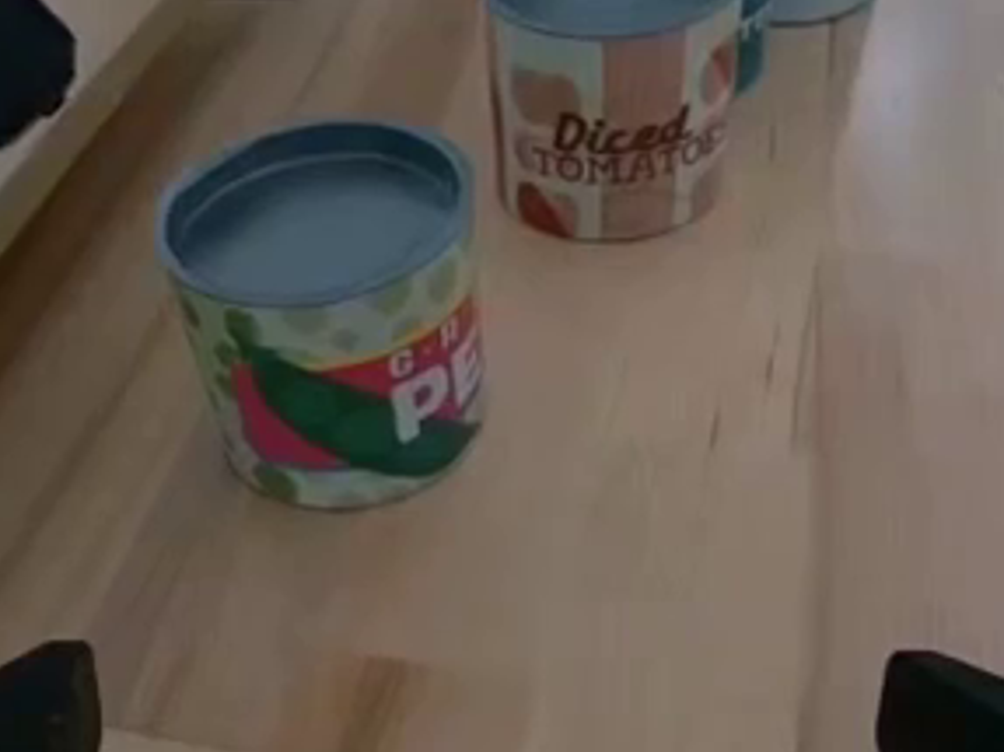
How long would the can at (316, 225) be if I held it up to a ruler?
8 centimeters.
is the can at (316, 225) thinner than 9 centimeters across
Yes.
